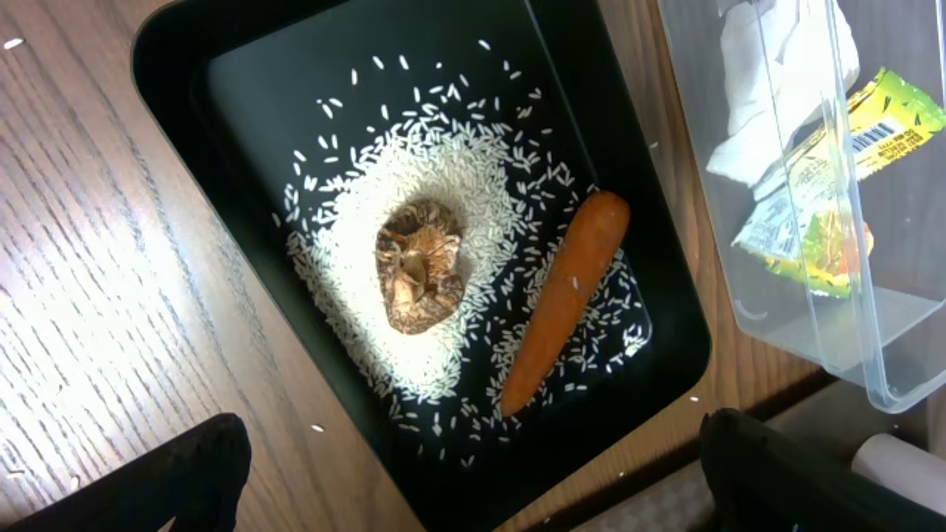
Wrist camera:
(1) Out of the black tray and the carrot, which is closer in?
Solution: The black tray.
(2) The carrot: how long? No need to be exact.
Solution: 14cm.
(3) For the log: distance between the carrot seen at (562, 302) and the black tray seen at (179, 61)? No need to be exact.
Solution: 21cm.
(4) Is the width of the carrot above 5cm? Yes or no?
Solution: No.
